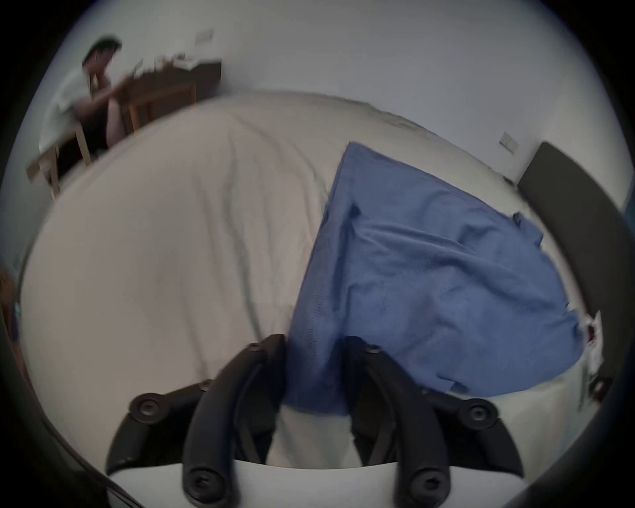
The surface at 395,145 has a depth from the camera of 34 cm.
Measured from the camera, the surface at 237,145 is 22 cm away.
The real-world distance between the surface at 169,349 and the surface at 237,145 is approximately 25 cm.
